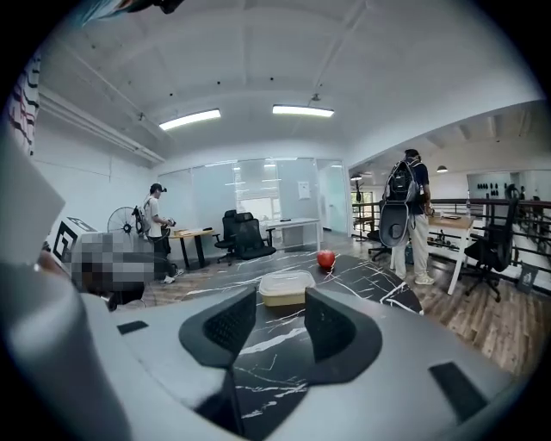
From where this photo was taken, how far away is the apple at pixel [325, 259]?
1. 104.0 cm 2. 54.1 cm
2. 54.1 cm

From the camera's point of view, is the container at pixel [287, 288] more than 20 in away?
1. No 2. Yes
1. No

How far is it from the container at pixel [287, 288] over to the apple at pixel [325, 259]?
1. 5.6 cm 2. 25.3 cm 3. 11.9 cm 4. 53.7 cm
2. 25.3 cm

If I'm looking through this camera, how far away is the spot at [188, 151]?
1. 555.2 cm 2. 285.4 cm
2. 285.4 cm

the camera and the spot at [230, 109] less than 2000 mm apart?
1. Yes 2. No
2. No

